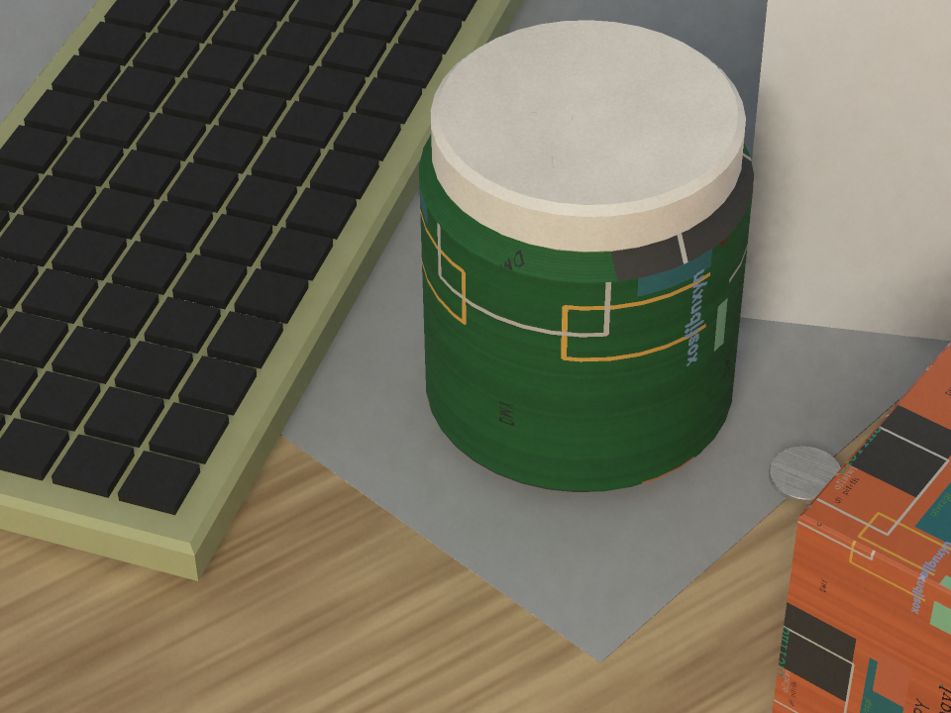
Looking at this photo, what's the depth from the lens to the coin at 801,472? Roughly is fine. 0.61 m
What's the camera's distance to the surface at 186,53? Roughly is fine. 0.72 m
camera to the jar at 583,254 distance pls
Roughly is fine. 0.55 m
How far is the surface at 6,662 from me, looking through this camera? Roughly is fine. 0.57 m
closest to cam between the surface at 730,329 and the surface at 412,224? the surface at 730,329
